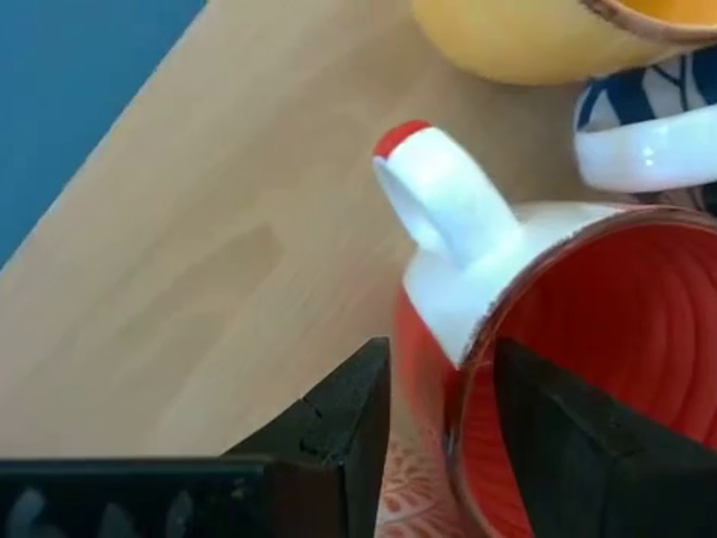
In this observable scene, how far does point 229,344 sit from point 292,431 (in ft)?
0.418

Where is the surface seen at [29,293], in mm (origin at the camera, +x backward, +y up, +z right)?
(-172, -8, -110)

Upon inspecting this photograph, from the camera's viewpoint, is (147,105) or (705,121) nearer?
(705,121)

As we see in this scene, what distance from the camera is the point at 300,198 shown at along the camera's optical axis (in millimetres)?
181

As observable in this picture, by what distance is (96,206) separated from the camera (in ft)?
0.557

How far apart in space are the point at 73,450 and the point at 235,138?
0.419 feet

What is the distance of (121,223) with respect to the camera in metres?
0.172

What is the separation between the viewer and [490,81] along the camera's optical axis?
0.598ft

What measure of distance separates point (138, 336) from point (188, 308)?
0.80 inches

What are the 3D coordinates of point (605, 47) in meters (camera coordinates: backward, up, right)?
(-0.103, 0.049, 0.055)

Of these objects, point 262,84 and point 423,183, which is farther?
point 262,84

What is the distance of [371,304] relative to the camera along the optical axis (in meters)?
0.192

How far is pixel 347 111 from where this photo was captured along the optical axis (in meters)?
0.177

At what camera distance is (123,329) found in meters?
0.179

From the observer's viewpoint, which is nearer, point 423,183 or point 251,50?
point 423,183

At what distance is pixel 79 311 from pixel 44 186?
2.25 inches

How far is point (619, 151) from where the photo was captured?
0.119 m

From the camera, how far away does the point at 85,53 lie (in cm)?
19.5

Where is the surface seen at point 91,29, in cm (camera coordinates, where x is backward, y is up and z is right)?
(-19.3, 9.2, -10.1)

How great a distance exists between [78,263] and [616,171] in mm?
172

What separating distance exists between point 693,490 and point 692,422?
11.6 cm
